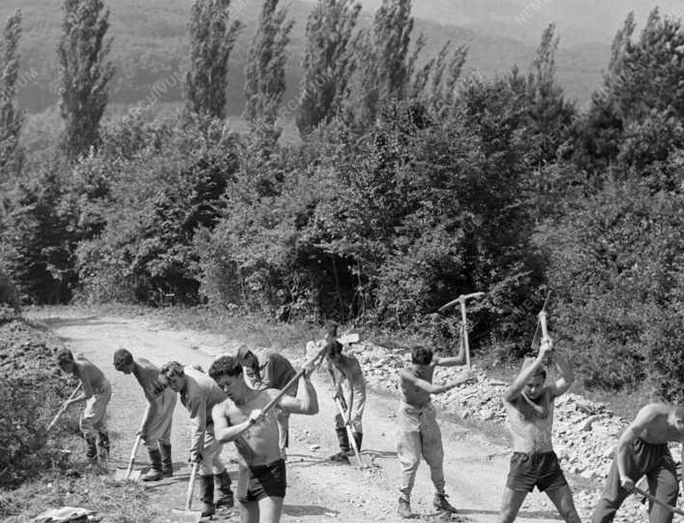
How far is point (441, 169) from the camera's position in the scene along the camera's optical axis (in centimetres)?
2219

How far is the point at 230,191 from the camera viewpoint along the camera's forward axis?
1197 inches

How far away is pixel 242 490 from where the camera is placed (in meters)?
7.90

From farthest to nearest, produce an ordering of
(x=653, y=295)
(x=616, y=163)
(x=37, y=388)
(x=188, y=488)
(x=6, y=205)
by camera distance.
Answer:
(x=6, y=205) → (x=616, y=163) → (x=653, y=295) → (x=37, y=388) → (x=188, y=488)

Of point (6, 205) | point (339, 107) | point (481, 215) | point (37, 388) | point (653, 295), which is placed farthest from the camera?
point (339, 107)

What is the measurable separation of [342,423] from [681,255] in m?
8.54

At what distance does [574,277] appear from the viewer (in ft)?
65.7

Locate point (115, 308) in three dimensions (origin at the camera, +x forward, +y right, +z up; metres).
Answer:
(33.67, -8.36, -1.74)

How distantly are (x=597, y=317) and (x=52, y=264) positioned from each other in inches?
1079

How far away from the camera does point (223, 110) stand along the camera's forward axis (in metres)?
53.2

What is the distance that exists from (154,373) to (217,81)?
42.8 m

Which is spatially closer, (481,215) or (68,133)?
(481,215)

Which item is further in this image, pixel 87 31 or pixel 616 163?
pixel 87 31

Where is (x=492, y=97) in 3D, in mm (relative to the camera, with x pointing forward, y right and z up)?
(23748, 4041, 4392)

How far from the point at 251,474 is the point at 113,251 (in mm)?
28223

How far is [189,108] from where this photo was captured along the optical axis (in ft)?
169

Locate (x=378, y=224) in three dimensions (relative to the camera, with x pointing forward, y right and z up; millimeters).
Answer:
(23413, 969, 977)

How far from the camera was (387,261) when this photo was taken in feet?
74.6

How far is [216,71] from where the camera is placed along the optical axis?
52824 mm

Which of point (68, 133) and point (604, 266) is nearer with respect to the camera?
point (604, 266)

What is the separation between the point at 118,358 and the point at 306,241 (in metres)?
13.7

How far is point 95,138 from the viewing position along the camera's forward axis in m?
51.0

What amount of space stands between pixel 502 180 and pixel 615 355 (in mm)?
6137
